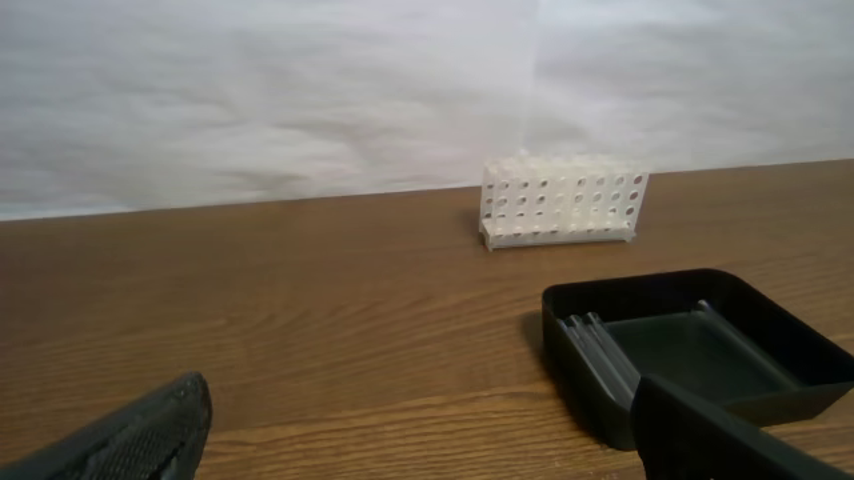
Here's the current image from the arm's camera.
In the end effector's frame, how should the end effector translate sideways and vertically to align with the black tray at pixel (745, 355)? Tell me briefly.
It's 10.1 inches to the right and 6.3 inches down.
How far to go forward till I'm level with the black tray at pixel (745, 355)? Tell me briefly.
The black tray is 8.1 inches ahead.
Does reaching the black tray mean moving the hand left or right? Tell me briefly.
Should be right.
